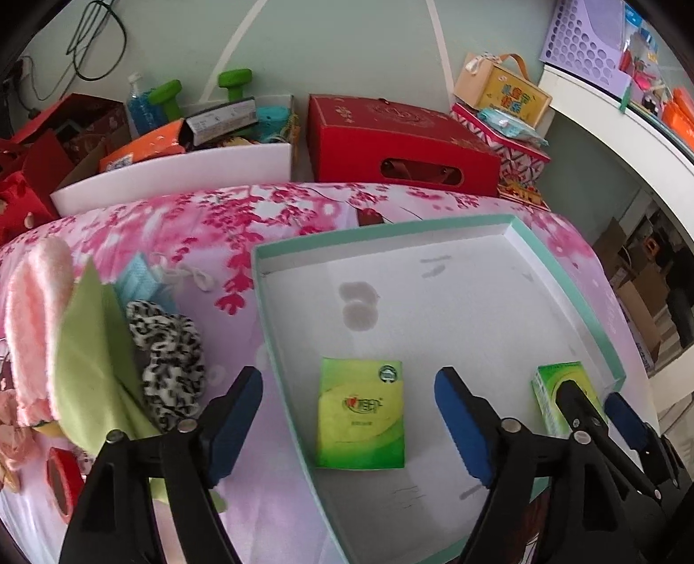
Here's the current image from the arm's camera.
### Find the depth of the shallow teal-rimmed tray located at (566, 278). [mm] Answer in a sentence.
The depth of the shallow teal-rimmed tray located at (566, 278) is 225 mm.

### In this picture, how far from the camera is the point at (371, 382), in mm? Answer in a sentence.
From the viewpoint of this photo, the point at (371, 382) is 142 mm away.

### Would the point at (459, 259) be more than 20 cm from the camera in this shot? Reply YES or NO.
YES

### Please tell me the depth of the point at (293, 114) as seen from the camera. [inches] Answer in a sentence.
The point at (293, 114) has a depth from the camera of 15.1 in.

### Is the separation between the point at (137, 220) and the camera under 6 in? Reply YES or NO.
NO

